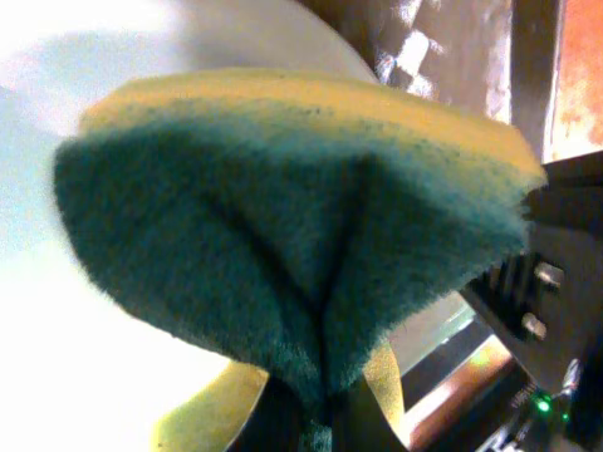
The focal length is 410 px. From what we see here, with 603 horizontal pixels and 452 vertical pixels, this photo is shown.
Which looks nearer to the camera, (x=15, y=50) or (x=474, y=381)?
(x=15, y=50)

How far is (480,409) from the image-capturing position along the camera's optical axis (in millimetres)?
328

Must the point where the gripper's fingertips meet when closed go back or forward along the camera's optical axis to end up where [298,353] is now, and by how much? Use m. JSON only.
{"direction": "back", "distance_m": 0.020}

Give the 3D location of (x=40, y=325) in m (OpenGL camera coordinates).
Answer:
(-0.078, -0.030, -0.124)

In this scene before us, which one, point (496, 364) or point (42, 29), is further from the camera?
point (496, 364)

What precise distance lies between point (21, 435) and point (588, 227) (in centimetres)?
18.1

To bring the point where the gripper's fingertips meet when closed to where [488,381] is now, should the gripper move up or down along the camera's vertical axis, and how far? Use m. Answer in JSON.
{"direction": "down", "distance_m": 0.093}

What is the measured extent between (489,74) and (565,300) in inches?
4.37

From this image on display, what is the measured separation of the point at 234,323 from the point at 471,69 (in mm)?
152

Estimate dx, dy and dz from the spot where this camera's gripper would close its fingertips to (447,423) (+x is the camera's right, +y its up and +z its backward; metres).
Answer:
(0.112, -0.122, -0.219)

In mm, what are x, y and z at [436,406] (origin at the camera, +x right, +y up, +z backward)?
(98, -131, -289)

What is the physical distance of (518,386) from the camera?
33.5 centimetres

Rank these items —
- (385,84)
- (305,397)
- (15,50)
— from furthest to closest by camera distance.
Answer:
(385,84), (15,50), (305,397)

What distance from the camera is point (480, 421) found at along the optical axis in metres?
0.326

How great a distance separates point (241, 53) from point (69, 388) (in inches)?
4.79

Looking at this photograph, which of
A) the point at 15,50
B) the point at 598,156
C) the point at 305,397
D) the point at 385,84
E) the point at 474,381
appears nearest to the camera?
the point at 305,397

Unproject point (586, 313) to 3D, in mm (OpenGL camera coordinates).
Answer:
(76, -23, -104)

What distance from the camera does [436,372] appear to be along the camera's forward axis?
0.846ft

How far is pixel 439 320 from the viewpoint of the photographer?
0.245 meters

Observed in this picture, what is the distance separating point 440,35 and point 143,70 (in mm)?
110

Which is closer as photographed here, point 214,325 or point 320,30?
point 214,325

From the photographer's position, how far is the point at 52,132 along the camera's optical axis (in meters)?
0.105

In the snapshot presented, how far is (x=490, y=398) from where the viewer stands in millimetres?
331

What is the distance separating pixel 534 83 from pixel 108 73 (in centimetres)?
18.2

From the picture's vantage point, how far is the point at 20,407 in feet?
0.434

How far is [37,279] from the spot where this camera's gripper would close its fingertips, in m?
0.084

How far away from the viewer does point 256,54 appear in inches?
4.81
